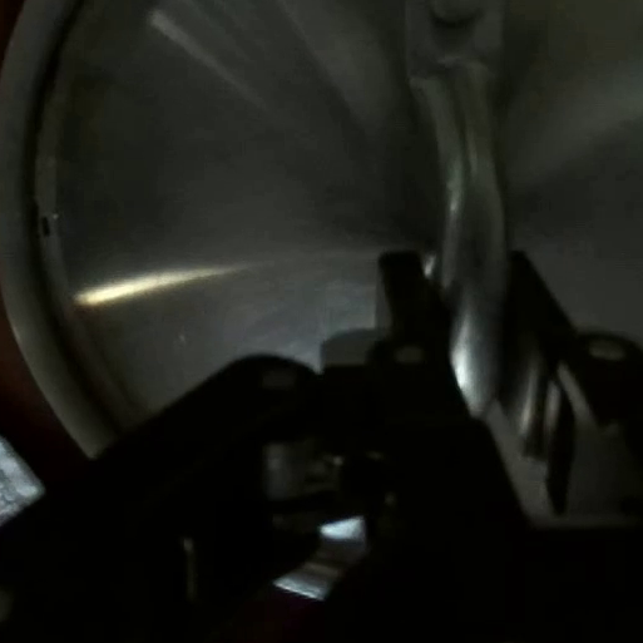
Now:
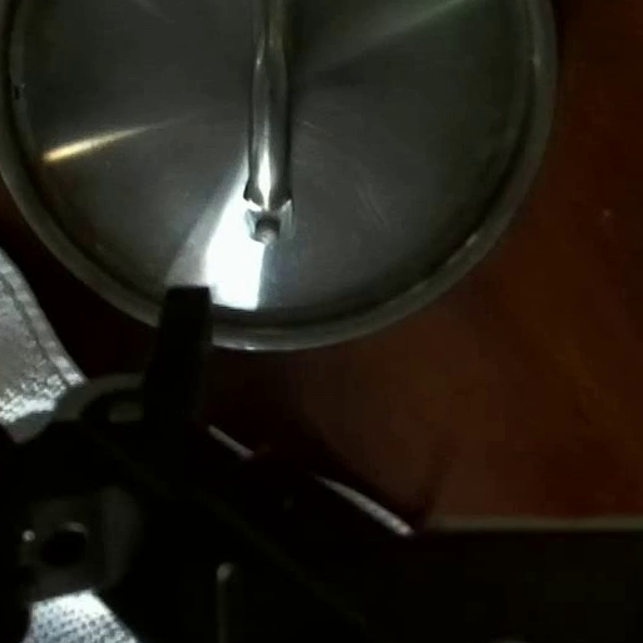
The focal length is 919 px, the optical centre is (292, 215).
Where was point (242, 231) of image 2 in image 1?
hidden
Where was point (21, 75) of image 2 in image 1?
[54, 202]
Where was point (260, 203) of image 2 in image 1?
hidden
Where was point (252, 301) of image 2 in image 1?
hidden
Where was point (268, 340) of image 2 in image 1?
hidden
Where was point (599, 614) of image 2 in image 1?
on the gripper
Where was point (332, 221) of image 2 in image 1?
hidden
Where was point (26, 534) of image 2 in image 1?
on the gripper
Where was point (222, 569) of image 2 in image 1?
on the gripper
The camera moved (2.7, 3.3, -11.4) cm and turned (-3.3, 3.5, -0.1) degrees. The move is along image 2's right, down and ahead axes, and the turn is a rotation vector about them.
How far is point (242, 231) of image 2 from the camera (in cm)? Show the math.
Same point in image 1: hidden, so can't triangulate
Estimated depth ≈ 33.1 cm
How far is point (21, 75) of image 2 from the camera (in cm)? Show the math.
Same point in image 1: (54, 202)
Lens distortion: small
Corrected for the turn = (54, 202) rotated by (3.3, -3.5, 0.1) degrees = (-8, 148)
Disparity in y = 148 − 75 = 73 px
Pixels from centre = 148 − 215 = -67 px
Depth = (focal length × move down − pixels from centre × move ahead) / disparity = (919 × 3.3 − (-67) × (-11.4)) / 73 = (3032.7 − 763.8) / 73 = 2268.9 / 73 = 31.1 cm
